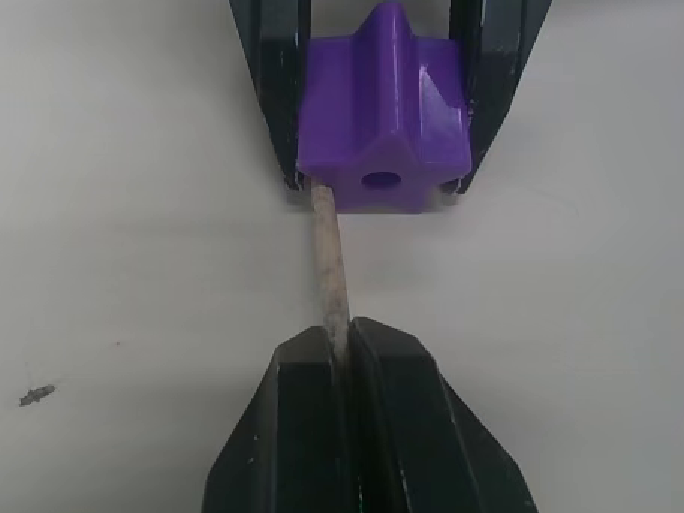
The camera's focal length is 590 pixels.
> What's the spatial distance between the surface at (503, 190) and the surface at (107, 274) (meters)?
0.090m
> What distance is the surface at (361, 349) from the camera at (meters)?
0.084m
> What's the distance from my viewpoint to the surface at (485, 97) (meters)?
0.115m
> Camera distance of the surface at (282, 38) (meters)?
0.111m
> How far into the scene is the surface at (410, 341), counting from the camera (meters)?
0.083m
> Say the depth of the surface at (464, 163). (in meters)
0.113m
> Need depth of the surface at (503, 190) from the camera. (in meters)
0.136m
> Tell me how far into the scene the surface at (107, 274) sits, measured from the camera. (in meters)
0.125m
